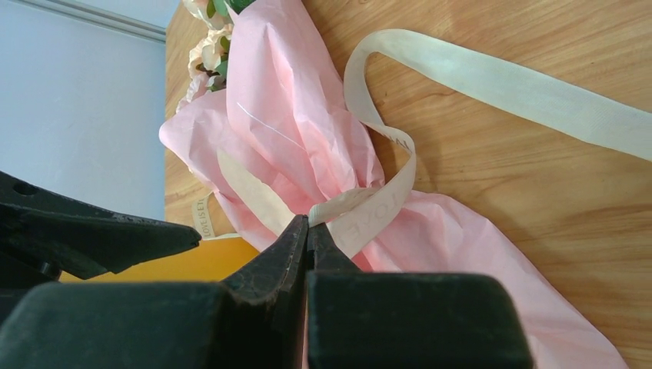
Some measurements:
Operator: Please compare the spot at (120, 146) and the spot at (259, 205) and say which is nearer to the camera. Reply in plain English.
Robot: Looking at the spot at (120, 146) and the spot at (259, 205), the camera sits closer to the spot at (259, 205).
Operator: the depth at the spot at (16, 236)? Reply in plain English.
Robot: Looking through the camera, the spot at (16, 236) is about 153 millimetres away.
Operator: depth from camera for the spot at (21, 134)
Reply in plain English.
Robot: The distance between the lens and the spot at (21, 134) is 692 millimetres.
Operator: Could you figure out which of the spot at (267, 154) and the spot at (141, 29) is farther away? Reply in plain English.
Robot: Of the spot at (267, 154) and the spot at (141, 29), the one with the larger depth is the spot at (141, 29).
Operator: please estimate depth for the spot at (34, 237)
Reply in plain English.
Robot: From the look of it, the spot at (34, 237) is 156 millimetres from the camera.
